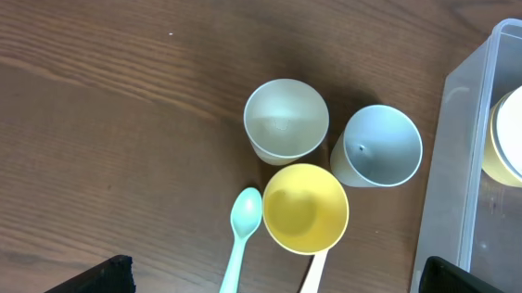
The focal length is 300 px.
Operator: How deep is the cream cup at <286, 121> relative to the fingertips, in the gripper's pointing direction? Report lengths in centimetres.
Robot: Around 25.6 centimetres
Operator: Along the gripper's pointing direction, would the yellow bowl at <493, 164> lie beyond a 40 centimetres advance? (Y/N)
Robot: N
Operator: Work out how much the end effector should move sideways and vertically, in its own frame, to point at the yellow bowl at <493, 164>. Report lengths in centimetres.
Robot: Right: 24.3 centimetres / down: 7.0 centimetres
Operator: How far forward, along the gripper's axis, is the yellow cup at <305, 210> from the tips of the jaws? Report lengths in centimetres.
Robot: Around 21.0 centimetres
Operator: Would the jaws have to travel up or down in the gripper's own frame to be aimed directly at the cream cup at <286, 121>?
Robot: Down
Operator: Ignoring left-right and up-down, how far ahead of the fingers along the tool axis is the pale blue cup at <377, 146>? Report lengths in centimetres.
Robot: Around 24.6 centimetres
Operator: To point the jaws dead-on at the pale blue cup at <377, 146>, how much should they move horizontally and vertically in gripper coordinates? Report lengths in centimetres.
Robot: Right: 12.0 centimetres / down: 5.7 centimetres
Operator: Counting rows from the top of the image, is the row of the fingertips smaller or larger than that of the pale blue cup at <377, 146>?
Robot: Larger
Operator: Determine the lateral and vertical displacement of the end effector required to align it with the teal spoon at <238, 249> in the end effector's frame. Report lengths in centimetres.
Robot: Left: 3.6 centimetres / down: 14.9 centimetres
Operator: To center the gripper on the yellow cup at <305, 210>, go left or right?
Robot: Right
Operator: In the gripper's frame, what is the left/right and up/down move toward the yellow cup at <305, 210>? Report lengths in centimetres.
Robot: Right: 3.7 centimetres / down: 12.0 centimetres
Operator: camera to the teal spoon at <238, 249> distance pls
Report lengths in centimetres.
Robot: Around 32.2 centimetres
